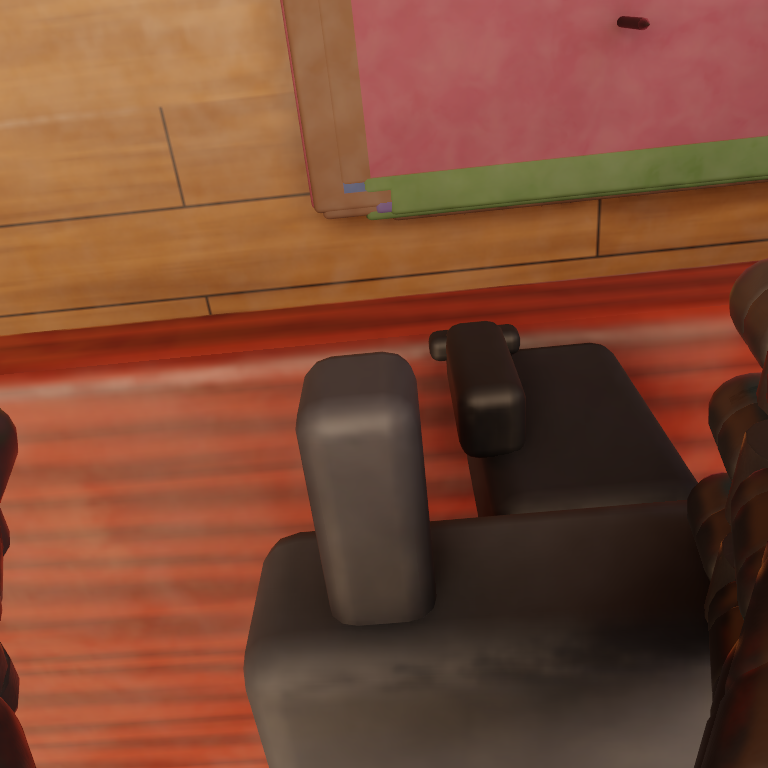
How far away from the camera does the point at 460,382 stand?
186mm

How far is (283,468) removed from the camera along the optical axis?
10.55 inches

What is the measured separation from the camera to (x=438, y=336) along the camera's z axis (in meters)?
0.215

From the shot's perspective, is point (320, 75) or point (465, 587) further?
point (320, 75)

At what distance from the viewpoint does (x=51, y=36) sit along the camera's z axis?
2.815 ft

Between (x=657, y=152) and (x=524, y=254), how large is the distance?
8.41 inches

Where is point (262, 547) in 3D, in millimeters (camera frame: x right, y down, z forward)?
(-50, 67, 287)

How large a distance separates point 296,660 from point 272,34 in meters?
0.877

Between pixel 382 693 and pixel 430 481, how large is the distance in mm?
140

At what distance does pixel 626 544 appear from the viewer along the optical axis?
5.91 inches

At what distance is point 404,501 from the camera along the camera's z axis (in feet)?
0.407

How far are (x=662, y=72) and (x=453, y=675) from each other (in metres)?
0.877

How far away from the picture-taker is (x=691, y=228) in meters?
0.978

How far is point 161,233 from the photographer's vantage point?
3.208 feet

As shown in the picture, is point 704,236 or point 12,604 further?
point 704,236

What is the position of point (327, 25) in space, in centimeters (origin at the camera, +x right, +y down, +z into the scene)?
(-6.5, -41.2, 80.6)

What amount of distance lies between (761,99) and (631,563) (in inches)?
35.23

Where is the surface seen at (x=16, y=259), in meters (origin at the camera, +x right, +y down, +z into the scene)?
(-0.522, -0.177, 0.995)

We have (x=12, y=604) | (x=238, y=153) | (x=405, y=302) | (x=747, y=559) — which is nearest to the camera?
(x=747, y=559)

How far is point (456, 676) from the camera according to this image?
0.133m

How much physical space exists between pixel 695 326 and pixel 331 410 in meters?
0.172

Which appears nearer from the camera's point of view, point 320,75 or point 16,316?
point 320,75

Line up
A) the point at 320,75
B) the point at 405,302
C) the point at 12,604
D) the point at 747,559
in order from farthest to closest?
the point at 320,75 → the point at 12,604 → the point at 405,302 → the point at 747,559
